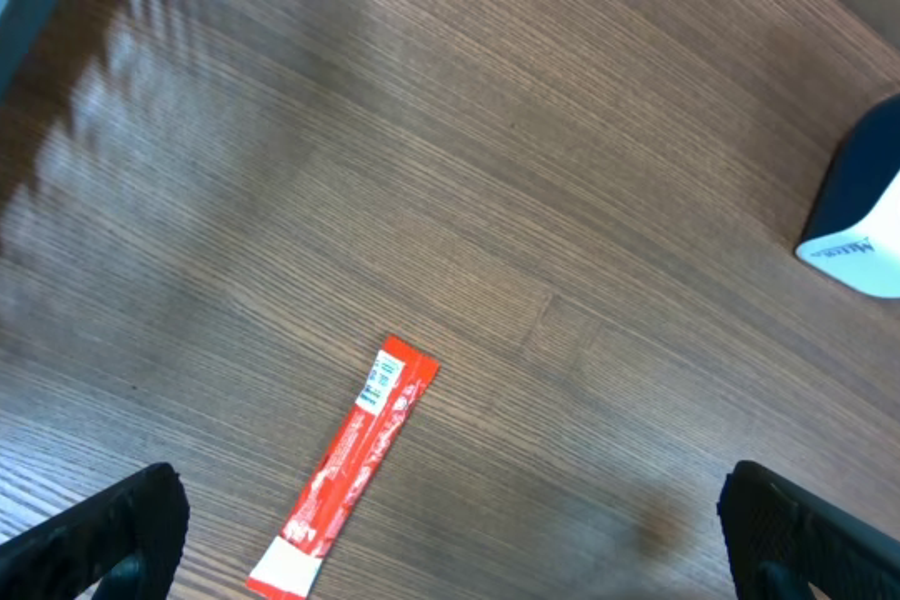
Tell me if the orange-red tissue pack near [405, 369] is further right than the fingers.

No

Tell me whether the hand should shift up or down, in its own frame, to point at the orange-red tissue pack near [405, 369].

down

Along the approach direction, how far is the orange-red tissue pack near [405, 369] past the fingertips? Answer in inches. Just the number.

7.6

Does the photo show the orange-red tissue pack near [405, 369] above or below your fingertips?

Above

